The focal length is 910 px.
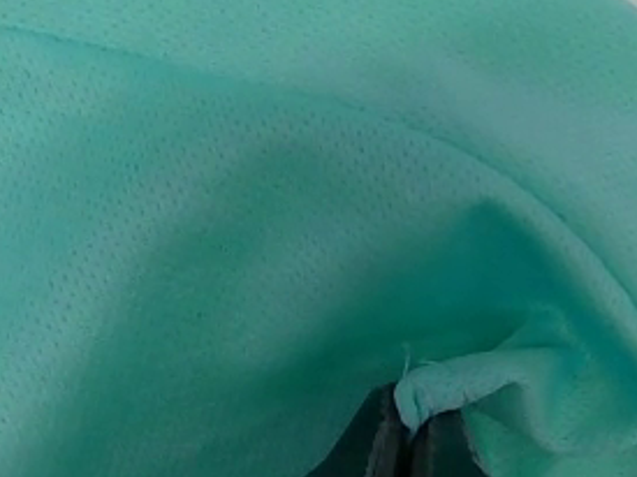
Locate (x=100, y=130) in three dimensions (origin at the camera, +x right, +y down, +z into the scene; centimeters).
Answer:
(-3.2, -1.6, 14.3)

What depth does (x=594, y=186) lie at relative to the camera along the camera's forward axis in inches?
5.68

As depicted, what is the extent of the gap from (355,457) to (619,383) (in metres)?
0.060

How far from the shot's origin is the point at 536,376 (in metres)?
0.146

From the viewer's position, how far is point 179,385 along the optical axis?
147 millimetres

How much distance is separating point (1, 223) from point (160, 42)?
0.117 feet

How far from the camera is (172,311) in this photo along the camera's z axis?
0.477 feet

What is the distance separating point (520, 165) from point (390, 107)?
0.89 inches

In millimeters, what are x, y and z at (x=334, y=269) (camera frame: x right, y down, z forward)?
(3, 5, 146)

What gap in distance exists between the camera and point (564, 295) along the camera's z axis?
0.146 metres

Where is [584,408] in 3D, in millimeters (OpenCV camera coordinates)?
(45, 29, 149)

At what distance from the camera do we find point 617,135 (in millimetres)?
147

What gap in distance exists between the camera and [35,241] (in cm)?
14.2

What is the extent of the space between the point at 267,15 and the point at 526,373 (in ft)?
0.228

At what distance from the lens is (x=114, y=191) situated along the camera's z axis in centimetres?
14.3

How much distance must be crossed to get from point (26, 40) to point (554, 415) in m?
0.101

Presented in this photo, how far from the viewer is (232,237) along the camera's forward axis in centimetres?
14.5
